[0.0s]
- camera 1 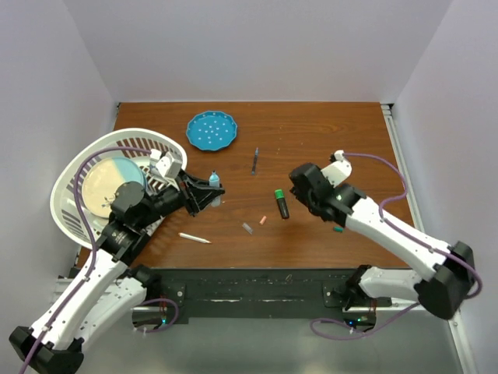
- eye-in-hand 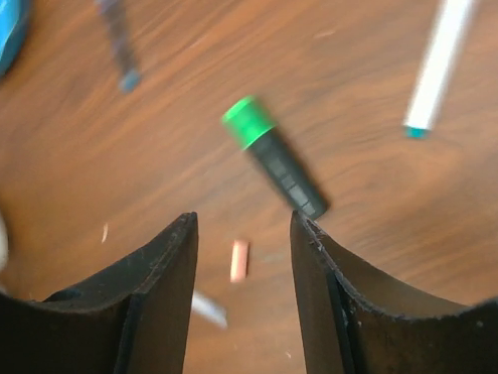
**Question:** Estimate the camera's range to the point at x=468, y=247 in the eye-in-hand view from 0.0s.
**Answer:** about 0.259 m

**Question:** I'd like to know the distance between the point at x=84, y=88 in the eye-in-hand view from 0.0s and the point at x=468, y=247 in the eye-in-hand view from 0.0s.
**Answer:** about 0.357 m

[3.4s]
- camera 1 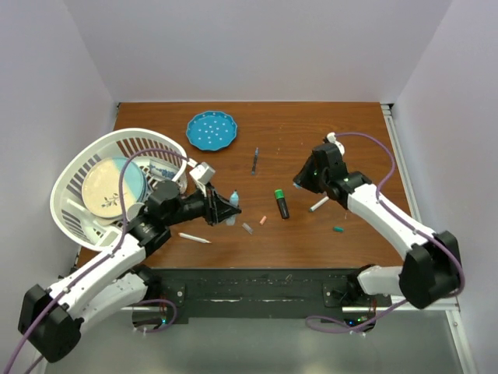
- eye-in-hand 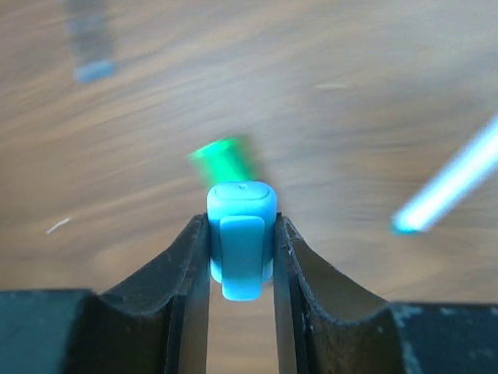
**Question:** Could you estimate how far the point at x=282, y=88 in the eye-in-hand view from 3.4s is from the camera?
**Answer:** about 0.251 m

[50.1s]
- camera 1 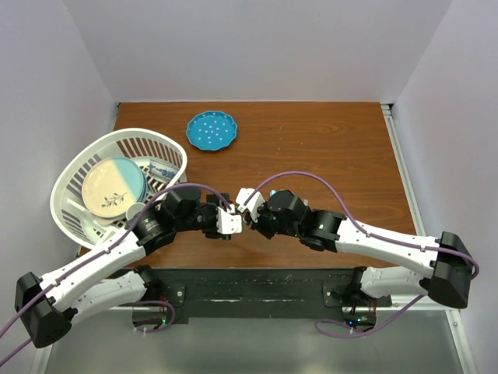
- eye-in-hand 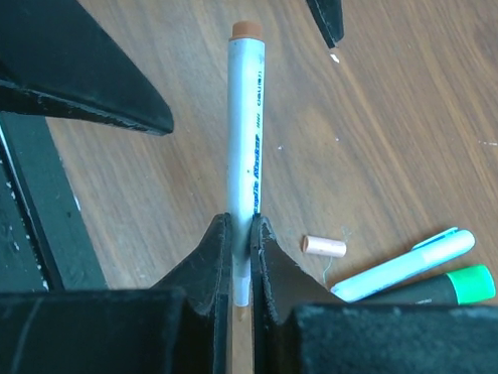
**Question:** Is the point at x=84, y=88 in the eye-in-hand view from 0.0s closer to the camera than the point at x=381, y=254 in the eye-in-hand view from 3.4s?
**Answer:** no

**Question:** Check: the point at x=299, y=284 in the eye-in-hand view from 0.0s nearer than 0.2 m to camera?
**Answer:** yes

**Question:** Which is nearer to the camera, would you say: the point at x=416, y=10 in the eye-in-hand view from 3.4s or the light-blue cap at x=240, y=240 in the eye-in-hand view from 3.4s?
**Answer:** the light-blue cap at x=240, y=240 in the eye-in-hand view from 3.4s

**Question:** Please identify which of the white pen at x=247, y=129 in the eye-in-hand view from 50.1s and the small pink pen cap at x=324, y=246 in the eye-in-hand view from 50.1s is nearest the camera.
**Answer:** the white pen

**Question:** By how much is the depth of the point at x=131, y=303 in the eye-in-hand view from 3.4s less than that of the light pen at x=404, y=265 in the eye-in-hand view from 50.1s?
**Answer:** 0.224 m

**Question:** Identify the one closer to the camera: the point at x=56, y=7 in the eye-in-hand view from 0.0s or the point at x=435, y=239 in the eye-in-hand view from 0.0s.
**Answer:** the point at x=435, y=239 in the eye-in-hand view from 0.0s

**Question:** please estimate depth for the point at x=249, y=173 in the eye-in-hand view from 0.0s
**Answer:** about 0.319 m

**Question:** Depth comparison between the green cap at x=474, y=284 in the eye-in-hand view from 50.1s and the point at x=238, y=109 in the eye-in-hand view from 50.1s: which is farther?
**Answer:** the green cap at x=474, y=284 in the eye-in-hand view from 50.1s

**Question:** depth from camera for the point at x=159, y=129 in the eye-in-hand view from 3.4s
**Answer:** about 0.298 m

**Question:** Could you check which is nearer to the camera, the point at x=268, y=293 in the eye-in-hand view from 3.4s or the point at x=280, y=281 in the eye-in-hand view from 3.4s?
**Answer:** the point at x=280, y=281 in the eye-in-hand view from 3.4s

